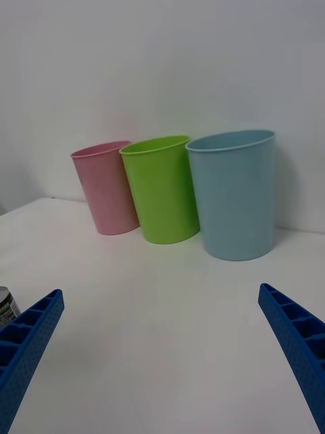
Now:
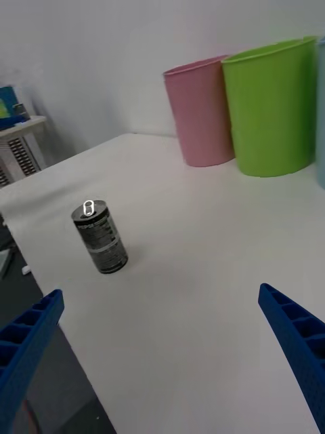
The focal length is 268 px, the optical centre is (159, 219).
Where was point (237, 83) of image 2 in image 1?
[133, 170]
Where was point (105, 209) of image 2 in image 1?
[8, 295]
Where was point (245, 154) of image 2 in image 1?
[146, 226]
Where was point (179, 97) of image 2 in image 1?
[87, 176]
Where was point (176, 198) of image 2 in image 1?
[86, 269]
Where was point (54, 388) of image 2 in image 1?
out of view
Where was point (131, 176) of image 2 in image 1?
[43, 246]
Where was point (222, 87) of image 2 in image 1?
[124, 169]
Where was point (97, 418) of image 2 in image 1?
out of view
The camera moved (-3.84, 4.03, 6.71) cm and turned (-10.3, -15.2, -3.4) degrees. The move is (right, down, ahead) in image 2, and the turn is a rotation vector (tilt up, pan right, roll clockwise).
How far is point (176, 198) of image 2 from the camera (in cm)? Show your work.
Match in image 1: (86, 269)
Lens distortion: small
Without the rotation = (86, 269) rotated by (10.3, 15.2, 3.4) degrees = (158, 217)
Shift in y = 217 - 198 = 19 px
Pixels from centre = 217 - 219 = -2 px
Depth = (focal length · move down - pixels from centre · move ahead) / shift = (268 · 4.03 - (-2) · 6.71) / 19 = (1080.04 - (-13.42)) / 19 = 1093.46 / 19 = 57.6 cm
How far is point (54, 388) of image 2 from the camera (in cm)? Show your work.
Match in image 1: out of view, so can't triangulate
Depth ≈ 109.4 cm
